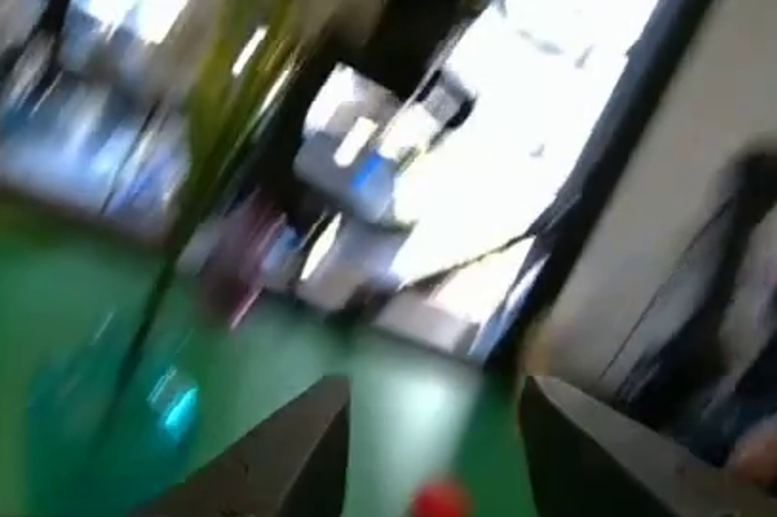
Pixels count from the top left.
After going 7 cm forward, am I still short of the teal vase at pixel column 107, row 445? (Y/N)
Y
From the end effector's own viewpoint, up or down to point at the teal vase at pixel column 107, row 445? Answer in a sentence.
In the gripper's camera frame, the direction toward the teal vase at pixel column 107, row 445 is down.
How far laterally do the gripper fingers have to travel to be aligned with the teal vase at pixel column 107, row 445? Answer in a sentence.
The horizontal offset in the image from the tool tip to the teal vase at pixel column 107, row 445 is 14.5 cm left.
